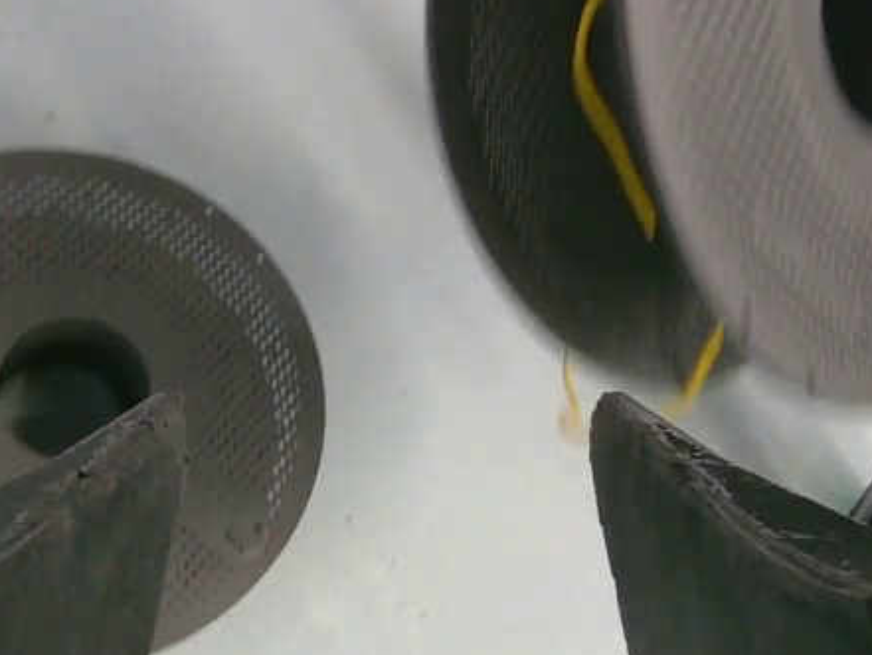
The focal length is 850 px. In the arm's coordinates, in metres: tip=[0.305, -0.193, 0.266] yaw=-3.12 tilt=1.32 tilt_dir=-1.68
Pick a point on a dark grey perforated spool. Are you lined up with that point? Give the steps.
Dark grey perforated spool: at (22, 252)
Where the gripper would land if it went straight down: (132, 570)
Error right in the image ≈ -0.065 m
Error up in the image ≈ 0.106 m
Image right, in the arm's axes = (cos(yaw), sin(yaw)) = (cos(-3.12), sin(-3.12)) = (-1.000, -0.022)
Image up, in the arm's axes = (-sin(yaw), cos(yaw)) = (0.022, -1.000)
Move = error right × image right + error up × image up = -0.065 × (-1.000, -0.022) + 0.106 × (0.022, -1.000) = (0.067, -0.105) m
Target = tip + move = (0.305, -0.193) + (0.067, -0.105) = (0.372, -0.298) m
Length of the move = √(0.067² + (-0.105)²) = 0.125 m
Lined up (within 0.02 m)? 0.125 ≥ 0.02, so no
